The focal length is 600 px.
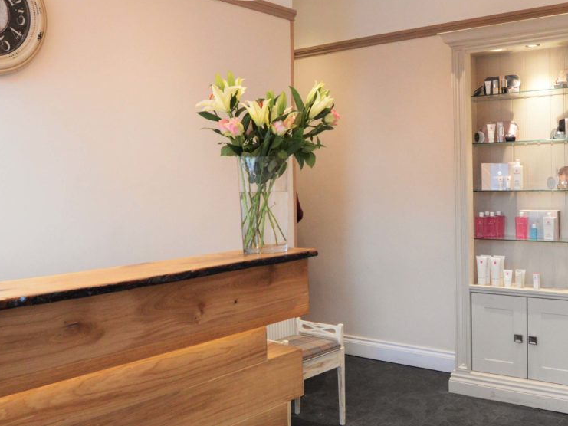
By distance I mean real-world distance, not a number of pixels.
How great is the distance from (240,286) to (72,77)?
159 centimetres

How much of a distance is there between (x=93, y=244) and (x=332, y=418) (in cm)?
182

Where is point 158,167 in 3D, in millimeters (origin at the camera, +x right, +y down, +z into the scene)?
(-720, -263, 3483)

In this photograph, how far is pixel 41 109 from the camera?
9.66 ft

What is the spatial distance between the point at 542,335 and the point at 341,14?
3099 mm

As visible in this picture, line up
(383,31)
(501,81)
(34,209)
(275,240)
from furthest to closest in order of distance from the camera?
(383,31), (501,81), (34,209), (275,240)

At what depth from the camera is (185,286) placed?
6.54 ft

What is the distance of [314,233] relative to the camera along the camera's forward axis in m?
5.46

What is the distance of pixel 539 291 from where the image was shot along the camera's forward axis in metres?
3.82

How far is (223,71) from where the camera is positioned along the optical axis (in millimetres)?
3870

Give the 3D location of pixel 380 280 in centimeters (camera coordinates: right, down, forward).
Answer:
(82, 58, 504)

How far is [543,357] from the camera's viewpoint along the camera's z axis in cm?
382

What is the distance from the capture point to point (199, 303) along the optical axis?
2045mm

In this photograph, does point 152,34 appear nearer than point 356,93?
Yes

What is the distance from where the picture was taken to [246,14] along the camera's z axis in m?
4.01

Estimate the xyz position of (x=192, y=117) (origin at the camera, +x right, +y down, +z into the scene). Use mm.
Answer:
(-556, -581, 3660)

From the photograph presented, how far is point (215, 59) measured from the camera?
12.5ft

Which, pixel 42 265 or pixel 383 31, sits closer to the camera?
pixel 42 265

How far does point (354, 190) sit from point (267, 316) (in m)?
3.00

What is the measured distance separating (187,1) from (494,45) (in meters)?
2.03

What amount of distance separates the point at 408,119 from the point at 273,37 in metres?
1.32

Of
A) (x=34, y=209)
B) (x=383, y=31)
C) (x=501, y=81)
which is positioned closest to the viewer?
(x=34, y=209)
